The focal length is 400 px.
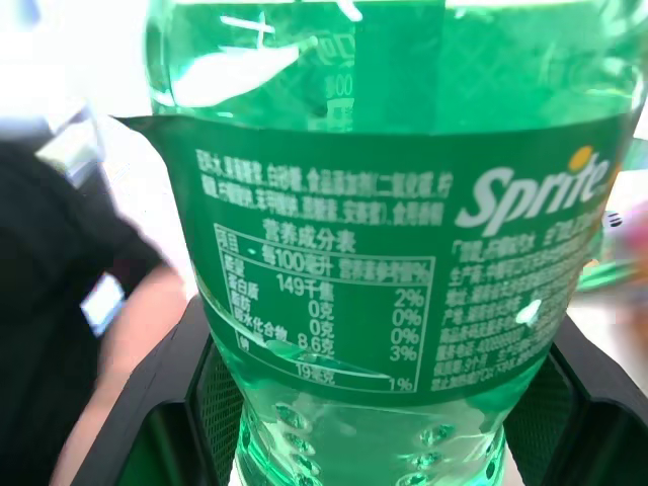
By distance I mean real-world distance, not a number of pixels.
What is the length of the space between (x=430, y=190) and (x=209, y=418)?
49 millimetres

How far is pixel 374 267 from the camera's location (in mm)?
59

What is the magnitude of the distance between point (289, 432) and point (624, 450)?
0.050m

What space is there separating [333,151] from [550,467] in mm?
63

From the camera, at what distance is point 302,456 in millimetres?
67

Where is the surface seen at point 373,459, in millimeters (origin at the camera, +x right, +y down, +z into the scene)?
(8, 34, 64)

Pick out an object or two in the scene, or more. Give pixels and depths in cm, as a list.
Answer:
- bottle (394, 263): 5.8 cm

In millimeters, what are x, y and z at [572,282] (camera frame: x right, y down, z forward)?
(40, 6, 64)

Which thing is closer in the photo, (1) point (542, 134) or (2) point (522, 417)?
(1) point (542, 134)

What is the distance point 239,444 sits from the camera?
0.253ft

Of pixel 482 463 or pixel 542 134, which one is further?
pixel 482 463

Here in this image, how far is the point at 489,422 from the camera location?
2.62 inches

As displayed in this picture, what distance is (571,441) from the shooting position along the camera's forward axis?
2.46 inches

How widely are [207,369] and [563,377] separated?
0.188 ft

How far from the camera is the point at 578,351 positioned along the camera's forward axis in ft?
0.213

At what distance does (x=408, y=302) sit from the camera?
61 millimetres

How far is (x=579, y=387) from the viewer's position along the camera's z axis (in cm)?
6.1
